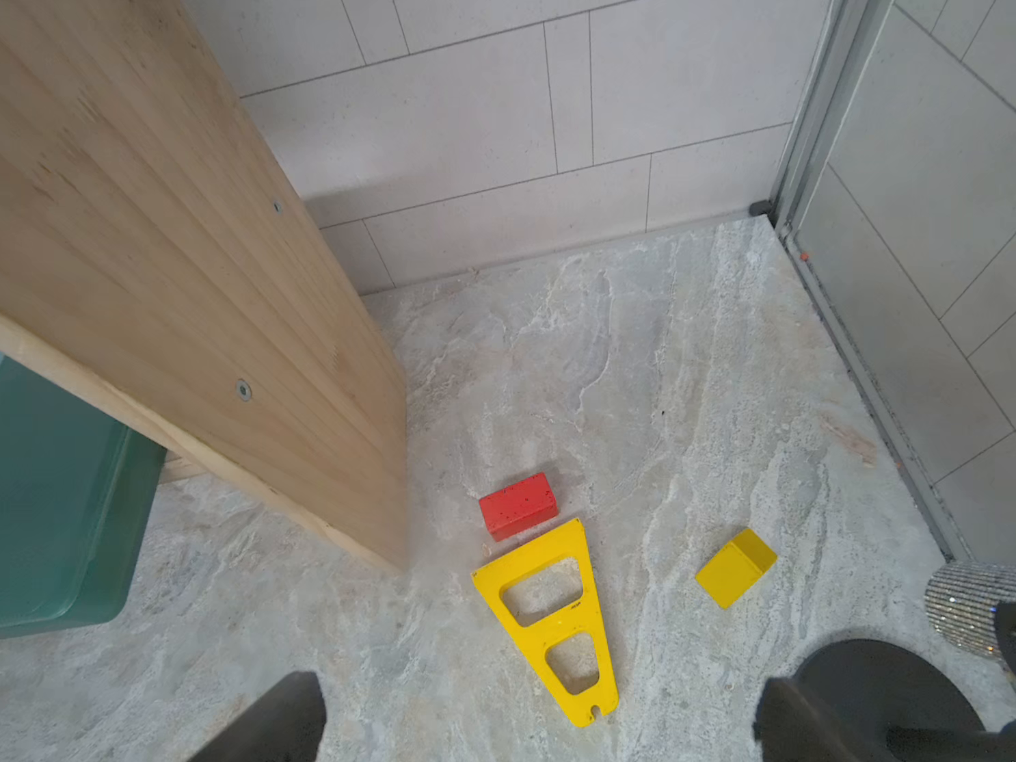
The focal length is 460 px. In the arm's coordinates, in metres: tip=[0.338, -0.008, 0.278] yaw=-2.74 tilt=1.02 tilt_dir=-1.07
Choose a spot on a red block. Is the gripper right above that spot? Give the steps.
Red block: pixel (518, 505)
Where the gripper would land: (596, 725)
Offset right in the picture ≈ -0.054 m
Offset up in the picture ≈ 0.140 m
Picture right, in the arm's axes = (cos(yaw), sin(yaw)) = (cos(-2.74), sin(-2.74)) = (-0.920, -0.391)
Picture up, in the arm's axes = (-sin(yaw), cos(yaw)) = (0.391, -0.920)
Move = offset right × picture right + offset up × picture up = -0.054 × (-0.920, -0.391) + 0.140 × (0.391, -0.920) = (0.104, -0.108) m
Goal = tip + move = (0.338, -0.008) + (0.104, -0.108) = (0.442, -0.116) m
Distance to move = √(0.104² + (-0.108)²) = 0.150 m
Lined up (within 0.02 m)? 0.150 ≥ 0.02, so no
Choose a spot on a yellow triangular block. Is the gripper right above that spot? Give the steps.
Yellow triangular block: pixel (545, 624)
Where the gripper would land: (596, 725)
Offset right in the picture ≈ -0.034 m
Offset up in the picture ≈ 0.060 m
Picture right, in the arm's axes = (cos(yaw), sin(yaw)) = (cos(-2.74), sin(-2.74)) = (-0.920, -0.391)
Picture up, in the arm's axes = (-sin(yaw), cos(yaw)) = (0.391, -0.920)
Move = offset right × picture right + offset up × picture up = -0.034 × (-0.920, -0.391) + 0.060 × (0.391, -0.920) = (0.055, -0.042) m
Goal = tip + move = (0.338, -0.008) + (0.055, -0.042) = (0.393, -0.050) m
Distance to move = √(0.055² + (-0.042)²) = 0.069 m
Lined up (within 0.02 m)? 0.069 ≥ 0.02, so no
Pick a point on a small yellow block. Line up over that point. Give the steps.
Small yellow block: pixel (736, 567)
Where the gripper would land: (596, 725)
Offset right in the picture ≈ 0.105 m
Offset up in the picture ≈ 0.092 m
Picture right, in the arm's axes = (cos(yaw), sin(yaw)) = (cos(-2.74), sin(-2.74)) = (-0.920, -0.391)
Picture up, in the arm's axes = (-sin(yaw), cos(yaw)) = (0.391, -0.920)
Move = offset right × picture right + offset up × picture up = 0.105 × (-0.920, -0.391) + 0.092 × (0.391, -0.920) = (-0.061, -0.126) m
Goal = tip + move = (0.338, -0.008) + (-0.061, -0.126) = (0.277, -0.134) m
Distance to move = √((-0.061)² + (-0.126)²) = 0.140 m
Lined up before moving (within 0.02 m)? 0.140 ≥ 0.02, so no
